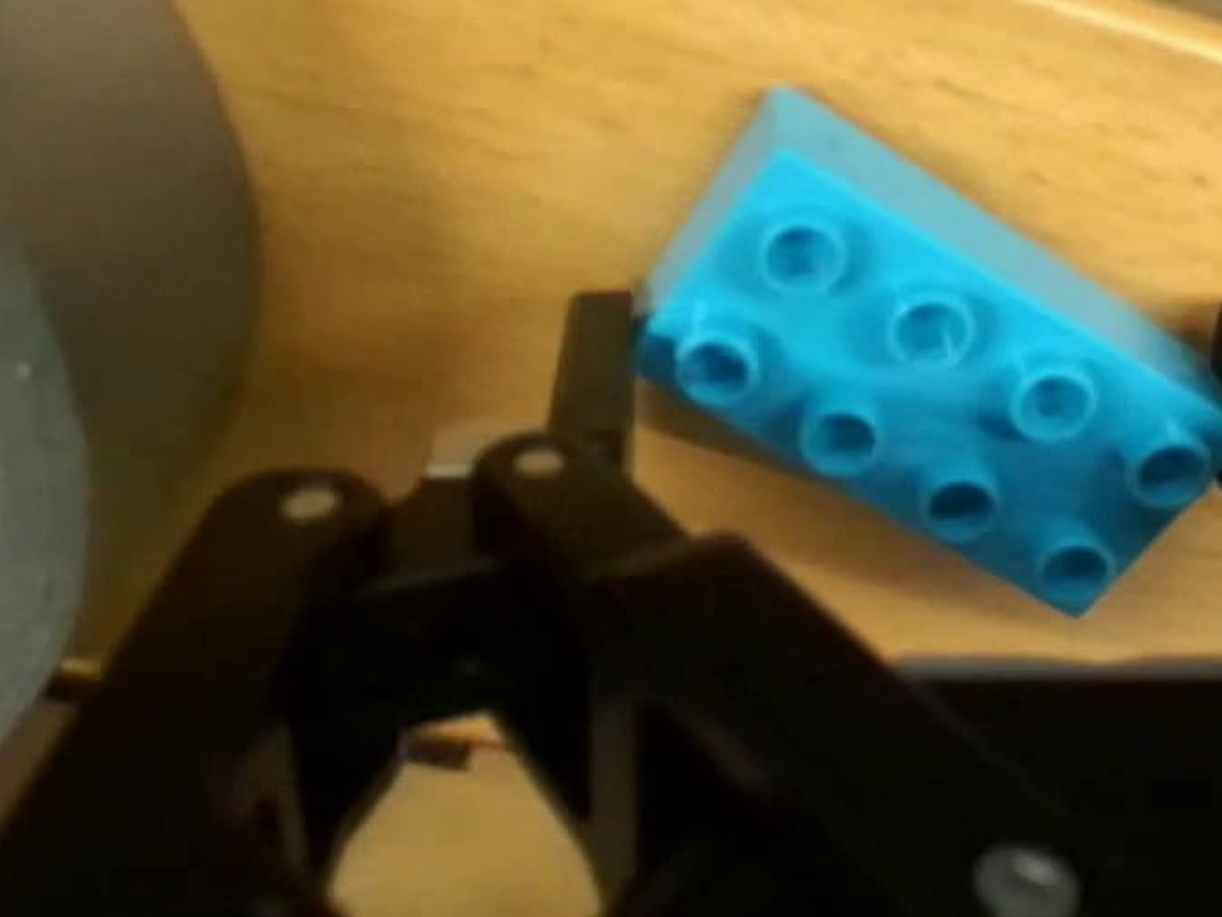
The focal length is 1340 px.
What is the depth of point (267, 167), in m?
0.162
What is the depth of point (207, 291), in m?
0.152
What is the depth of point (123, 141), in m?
0.138
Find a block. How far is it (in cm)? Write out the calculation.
Pixel: (923, 371)
Edge pixels: (855, 500), (1026, 238)
Size in the image = √((1026 − 855)² + (500 − 238)²) = 313 px
True size ≈ 3.6 cm
Depth = focal length × true size / size in the image = 1340 × 3.6 / 313 = 15.4 cm
